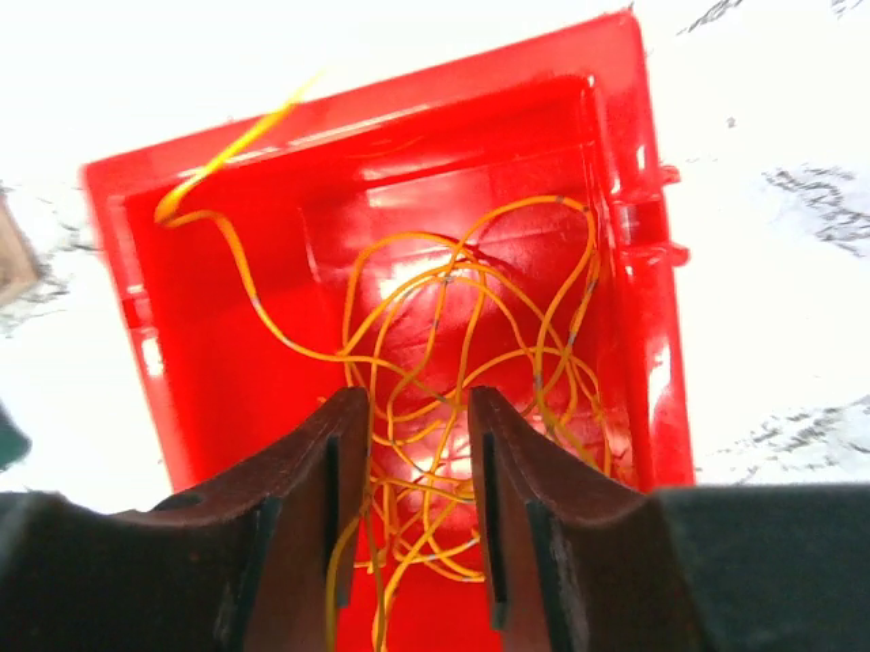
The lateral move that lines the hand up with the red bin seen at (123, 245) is 64 millimetres to the left.
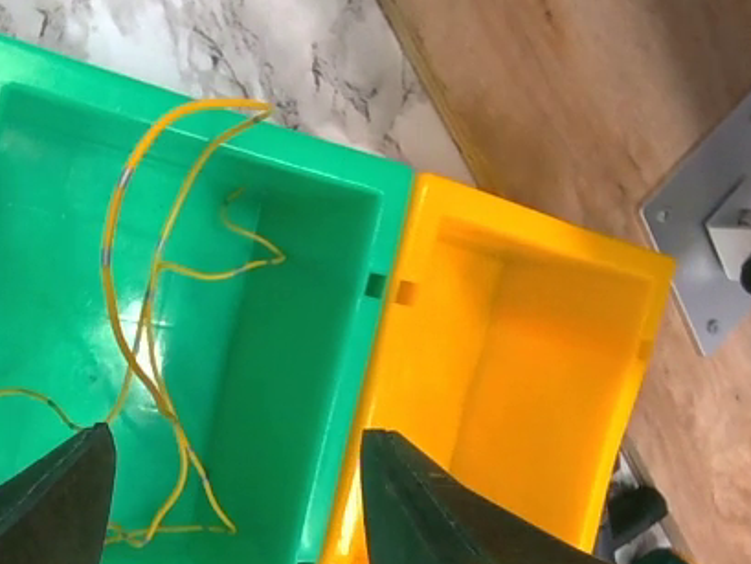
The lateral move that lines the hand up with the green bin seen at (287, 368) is 11 millimetres to the right.
